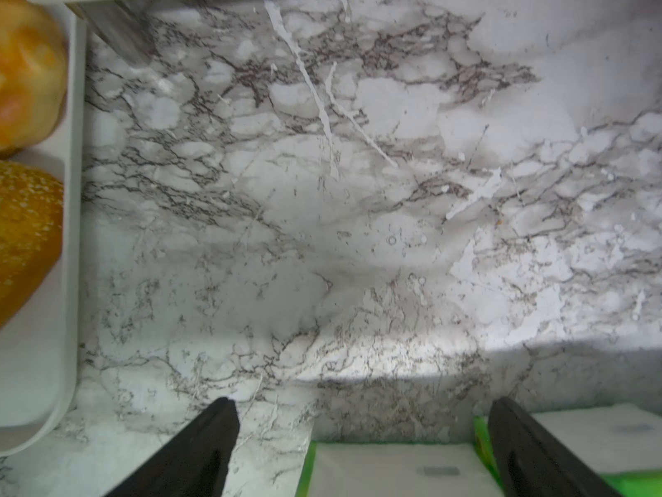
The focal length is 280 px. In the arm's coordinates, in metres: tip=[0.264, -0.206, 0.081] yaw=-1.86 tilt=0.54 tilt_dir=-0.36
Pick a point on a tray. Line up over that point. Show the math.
Tray: at (32, 378)
Where the gripper would land: (351, 350)
Error right in the image ≈ -0.186 m
Error up in the image ≈ -0.013 m
Image right, in the arm's axes = (cos(yaw), sin(yaw)) = (cos(-1.86), sin(-1.86)) = (-0.285, -0.958)
Image up, in the arm's axes = (-sin(yaw), cos(yaw)) = (0.958, -0.285)
Move = error right × image right + error up × image up = -0.186 × (-0.285, -0.958) + (-0.013) × (0.958, -0.285) = (0.041, 0.182) m
Target = tip + move = (0.264, -0.206) + (0.041, 0.182) = (0.305, -0.024) m
Length of the move = √(0.041² + 0.182²) = 0.187 m
Lined up before moving (within 0.02 m)? 0.187 ≥ 0.02, so no
